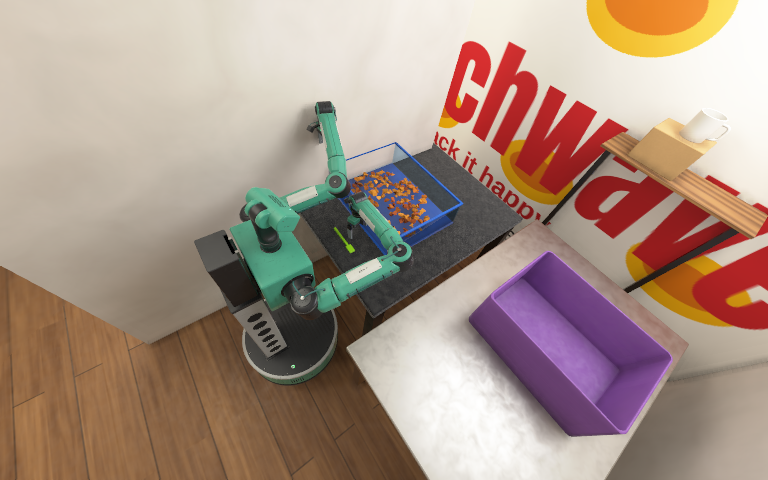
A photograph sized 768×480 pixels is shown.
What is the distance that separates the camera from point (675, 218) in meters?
1.57

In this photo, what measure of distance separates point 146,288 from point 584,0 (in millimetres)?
2788

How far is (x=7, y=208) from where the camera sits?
97.5 centimetres

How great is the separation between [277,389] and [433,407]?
3.700 feet

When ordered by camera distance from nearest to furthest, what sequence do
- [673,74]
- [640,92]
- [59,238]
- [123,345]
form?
[59,238], [673,74], [640,92], [123,345]

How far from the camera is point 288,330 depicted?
1.80 meters

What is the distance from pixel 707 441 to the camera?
53.66 inches

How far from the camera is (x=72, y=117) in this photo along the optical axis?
91.1cm

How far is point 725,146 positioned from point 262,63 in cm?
206.8

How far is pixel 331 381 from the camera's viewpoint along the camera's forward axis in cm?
190.5

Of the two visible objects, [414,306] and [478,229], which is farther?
[478,229]

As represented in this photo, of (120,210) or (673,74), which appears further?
(673,74)

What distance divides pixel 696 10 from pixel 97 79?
228.9 cm

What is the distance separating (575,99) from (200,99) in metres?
1.97

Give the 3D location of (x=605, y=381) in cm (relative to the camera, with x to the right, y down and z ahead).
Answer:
(103.1, 65.9, 133.6)

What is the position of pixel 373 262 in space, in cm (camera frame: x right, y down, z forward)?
(-4.1, 8.7, 110.7)

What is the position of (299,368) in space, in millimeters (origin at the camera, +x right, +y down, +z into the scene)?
(-495, 753, 1682)

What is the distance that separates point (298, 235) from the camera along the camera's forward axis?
2.03 m

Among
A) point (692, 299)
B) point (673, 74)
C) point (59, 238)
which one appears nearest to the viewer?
point (59, 238)

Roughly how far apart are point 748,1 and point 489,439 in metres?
1.99

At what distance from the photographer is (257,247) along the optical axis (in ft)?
3.60

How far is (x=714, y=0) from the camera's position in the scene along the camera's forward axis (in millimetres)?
1174
